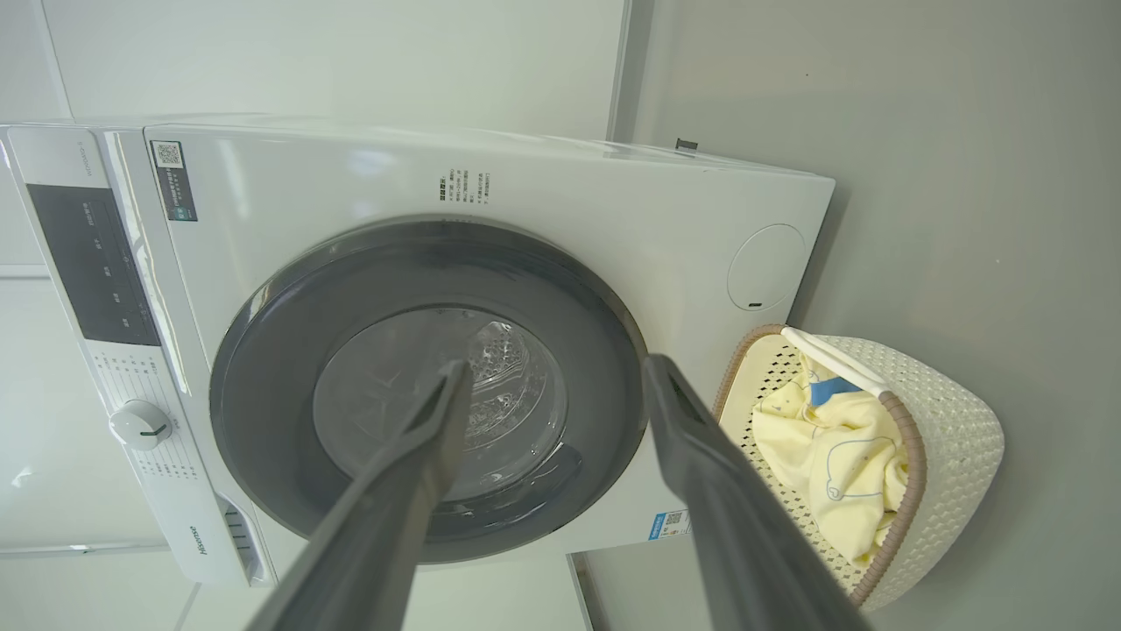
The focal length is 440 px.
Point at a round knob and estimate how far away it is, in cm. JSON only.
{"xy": [139, 427], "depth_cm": 43.9}
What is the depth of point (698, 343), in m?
0.523
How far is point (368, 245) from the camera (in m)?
0.358
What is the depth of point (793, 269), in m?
0.503
